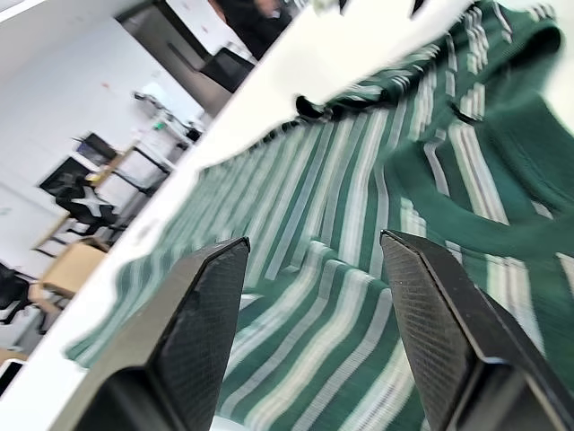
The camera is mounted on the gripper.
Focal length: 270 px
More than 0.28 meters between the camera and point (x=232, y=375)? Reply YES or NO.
NO

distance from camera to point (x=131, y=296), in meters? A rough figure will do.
0.35 meters

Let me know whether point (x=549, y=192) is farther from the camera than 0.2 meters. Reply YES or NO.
NO

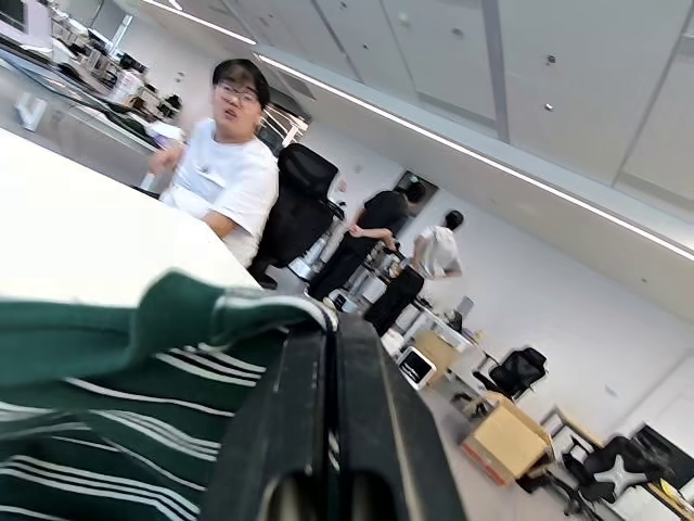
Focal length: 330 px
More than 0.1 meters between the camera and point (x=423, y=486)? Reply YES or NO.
NO

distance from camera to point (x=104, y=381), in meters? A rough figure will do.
0.08 meters

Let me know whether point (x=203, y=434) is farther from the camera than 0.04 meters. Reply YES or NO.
YES

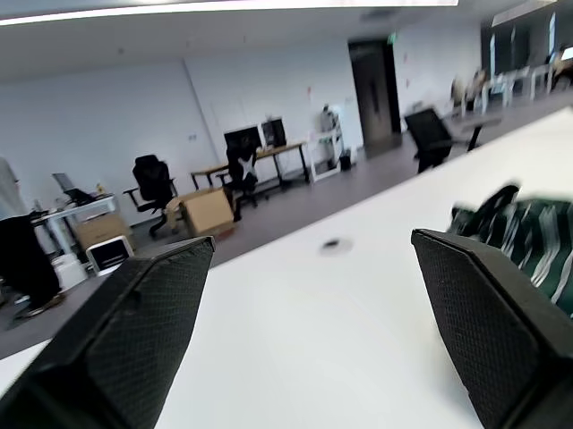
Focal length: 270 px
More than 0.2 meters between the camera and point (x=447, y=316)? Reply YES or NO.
NO

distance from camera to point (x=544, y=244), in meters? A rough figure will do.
0.25 meters

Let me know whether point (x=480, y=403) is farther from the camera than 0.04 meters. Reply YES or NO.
YES

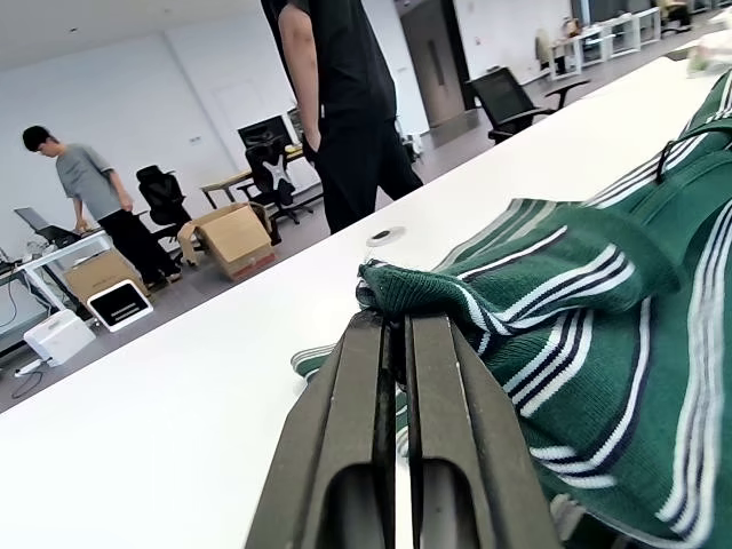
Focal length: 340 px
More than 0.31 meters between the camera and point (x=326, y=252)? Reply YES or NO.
YES

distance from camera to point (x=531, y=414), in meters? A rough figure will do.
0.10 meters

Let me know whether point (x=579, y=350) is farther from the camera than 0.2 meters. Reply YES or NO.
NO

